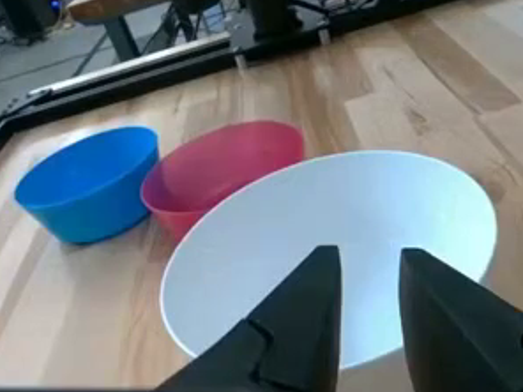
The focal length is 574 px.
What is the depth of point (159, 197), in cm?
43.8
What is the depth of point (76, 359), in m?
0.350
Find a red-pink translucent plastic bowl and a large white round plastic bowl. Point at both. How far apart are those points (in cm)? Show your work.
Red-pink translucent plastic bowl: pixel (221, 165), depth ≈ 47.2 cm
Large white round plastic bowl: pixel (370, 219), depth ≈ 32.5 cm
Offset across the image ≈ 11.5 cm
Depth offset = 47.2 - 32.5 = 14.7 cm
Total distance = sqrt(offset across the image^2 + depth offset^2) = sqrt(11.5^2 + 14.7^2) = 18.7 cm
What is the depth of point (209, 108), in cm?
67.6
